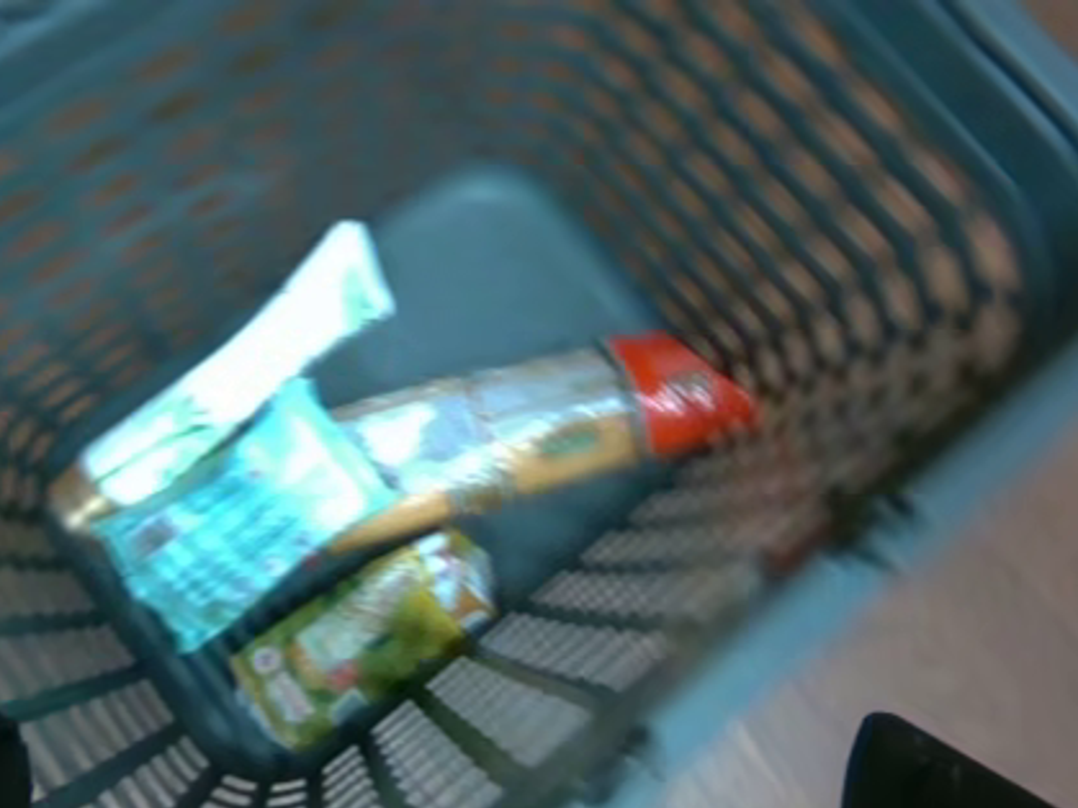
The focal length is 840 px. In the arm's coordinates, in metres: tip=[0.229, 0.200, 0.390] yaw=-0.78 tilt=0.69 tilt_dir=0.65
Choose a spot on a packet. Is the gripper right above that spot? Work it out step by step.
Packet: pixel (348, 647)
Where the gripper would land: (339, 678)
Error right in the image ≈ 0.004 m
Error up in the image ≈ 0.015 m
Image right, in the arm's axes = (cos(yaw), sin(yaw)) = (cos(-0.78), sin(-0.78)) = (0.711, -0.703)
Image up, in the arm's axes = (-sin(yaw), cos(yaw)) = (0.703, 0.711)
Move = error right × image right + error up × image up = 0.004 × (0.711, -0.703) + 0.015 × (0.703, 0.711) = (0.013, 0.008) m
Target = tip + move = (0.229, 0.200) + (0.013, 0.008) = (0.242, 0.208) m
Distance to move = √(0.013² + 0.008²) = 0.015 m
Lined up (within 0.02 m)? 0.015 < 0.02, so yes
